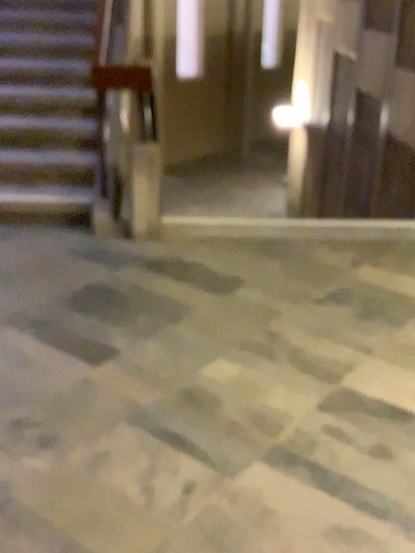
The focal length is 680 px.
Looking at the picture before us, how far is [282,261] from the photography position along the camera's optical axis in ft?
11.9

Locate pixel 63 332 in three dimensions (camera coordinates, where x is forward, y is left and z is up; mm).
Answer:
(2800, 591, -232)

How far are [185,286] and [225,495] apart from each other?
1468 mm

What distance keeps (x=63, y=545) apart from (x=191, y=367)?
941 mm

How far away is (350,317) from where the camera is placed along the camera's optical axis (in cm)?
300

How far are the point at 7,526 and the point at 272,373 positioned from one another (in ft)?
3.64

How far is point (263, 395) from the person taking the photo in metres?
2.42

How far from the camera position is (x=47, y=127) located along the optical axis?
455 cm

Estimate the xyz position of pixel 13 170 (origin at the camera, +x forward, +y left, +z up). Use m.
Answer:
(4.27, 1.22, 0.67)

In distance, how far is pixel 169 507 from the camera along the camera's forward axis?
6.20 feet

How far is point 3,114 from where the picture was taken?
182 inches

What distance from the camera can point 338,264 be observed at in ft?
11.8

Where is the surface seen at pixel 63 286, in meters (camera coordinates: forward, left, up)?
(3.24, 0.68, -0.05)

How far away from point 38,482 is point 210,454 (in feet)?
1.68

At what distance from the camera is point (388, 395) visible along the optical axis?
2.43 meters

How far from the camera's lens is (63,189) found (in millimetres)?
4224

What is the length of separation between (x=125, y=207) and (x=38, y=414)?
5.66 feet
